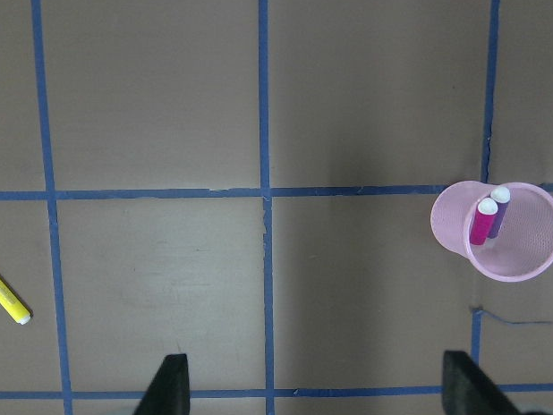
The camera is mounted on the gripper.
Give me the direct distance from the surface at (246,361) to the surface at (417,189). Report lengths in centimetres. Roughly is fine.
28 cm
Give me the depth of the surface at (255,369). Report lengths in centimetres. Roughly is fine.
49 cm
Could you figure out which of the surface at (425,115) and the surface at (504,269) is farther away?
The surface at (425,115)
